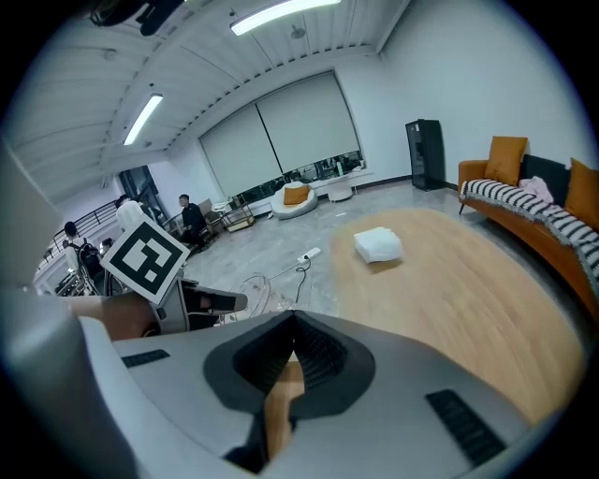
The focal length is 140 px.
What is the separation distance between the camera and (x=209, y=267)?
194.6cm

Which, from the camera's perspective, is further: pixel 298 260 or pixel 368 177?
pixel 368 177

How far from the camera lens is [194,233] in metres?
2.622

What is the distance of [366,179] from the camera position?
2.529 meters

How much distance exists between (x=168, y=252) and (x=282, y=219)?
8.445 feet

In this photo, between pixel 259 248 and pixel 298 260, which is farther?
pixel 259 248

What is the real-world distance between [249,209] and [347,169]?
2.328 meters

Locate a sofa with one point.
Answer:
[536, 235]

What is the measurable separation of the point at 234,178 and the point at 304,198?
195.8cm

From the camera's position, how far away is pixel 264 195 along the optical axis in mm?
3303

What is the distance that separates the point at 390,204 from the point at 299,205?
1.463 metres

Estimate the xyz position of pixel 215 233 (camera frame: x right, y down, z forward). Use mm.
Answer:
(-2095, -258, 3409)

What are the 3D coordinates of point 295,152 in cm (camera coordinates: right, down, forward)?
(-1.3, -192.7, 268.0)

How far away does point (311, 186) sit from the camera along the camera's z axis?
2.613 meters

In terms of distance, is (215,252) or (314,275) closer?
(314,275)

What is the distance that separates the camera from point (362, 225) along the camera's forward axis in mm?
542

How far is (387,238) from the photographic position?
327 millimetres

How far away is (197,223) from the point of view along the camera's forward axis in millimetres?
2683
